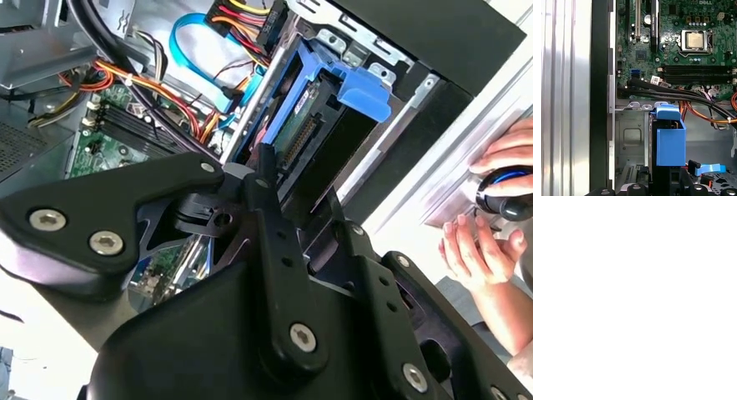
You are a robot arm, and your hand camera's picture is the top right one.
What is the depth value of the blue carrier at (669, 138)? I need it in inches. 4.7 in, roughly.
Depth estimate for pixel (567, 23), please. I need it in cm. About 39.7 cm from the camera.
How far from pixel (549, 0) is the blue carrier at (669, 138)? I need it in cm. Around 42.1 cm, point to point.
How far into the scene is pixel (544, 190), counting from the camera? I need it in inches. 15.0 in or so.
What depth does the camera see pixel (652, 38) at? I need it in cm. It's about 30.3 cm away.
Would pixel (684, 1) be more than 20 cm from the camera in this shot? yes
